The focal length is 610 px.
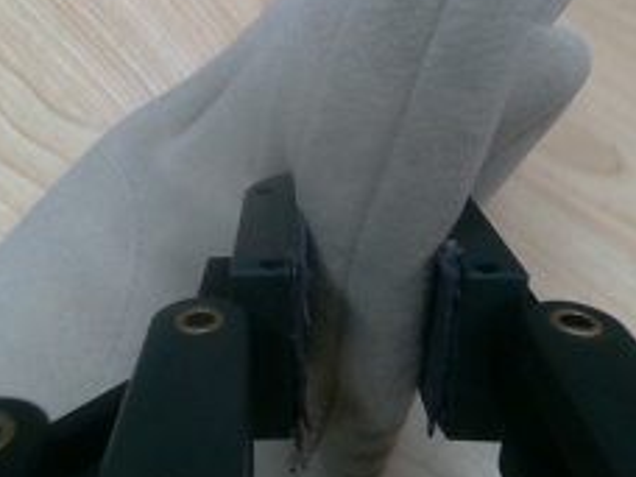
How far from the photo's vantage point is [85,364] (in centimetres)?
10.3

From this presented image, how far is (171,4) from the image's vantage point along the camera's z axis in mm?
172

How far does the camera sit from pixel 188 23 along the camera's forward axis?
0.170m

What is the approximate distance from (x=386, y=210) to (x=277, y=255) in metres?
0.017

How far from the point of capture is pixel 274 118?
0.117 meters

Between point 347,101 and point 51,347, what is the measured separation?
0.218 ft

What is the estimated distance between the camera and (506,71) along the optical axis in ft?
0.259

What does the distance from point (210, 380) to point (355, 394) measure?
0.037m

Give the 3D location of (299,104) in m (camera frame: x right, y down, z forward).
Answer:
(-0.003, -0.022, 0.097)

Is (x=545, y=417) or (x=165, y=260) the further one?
(x=165, y=260)

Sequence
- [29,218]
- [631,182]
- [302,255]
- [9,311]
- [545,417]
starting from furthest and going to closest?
[631,182]
[29,218]
[9,311]
[302,255]
[545,417]

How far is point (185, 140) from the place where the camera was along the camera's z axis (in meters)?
0.140

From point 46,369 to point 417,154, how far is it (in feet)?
0.234

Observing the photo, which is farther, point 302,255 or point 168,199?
point 168,199

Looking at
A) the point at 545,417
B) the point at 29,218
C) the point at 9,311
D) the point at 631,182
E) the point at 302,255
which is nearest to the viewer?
the point at 545,417

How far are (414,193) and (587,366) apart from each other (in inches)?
1.20

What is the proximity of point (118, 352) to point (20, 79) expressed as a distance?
91mm

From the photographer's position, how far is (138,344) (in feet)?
0.345

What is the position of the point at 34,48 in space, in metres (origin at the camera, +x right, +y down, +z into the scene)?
(-0.078, -0.052, 0.159)

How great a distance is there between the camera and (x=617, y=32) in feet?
0.619

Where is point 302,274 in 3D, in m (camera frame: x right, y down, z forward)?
(-0.002, 0.005, 0.085)

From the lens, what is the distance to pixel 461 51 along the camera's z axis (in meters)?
0.078

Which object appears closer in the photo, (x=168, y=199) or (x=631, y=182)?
(x=168, y=199)
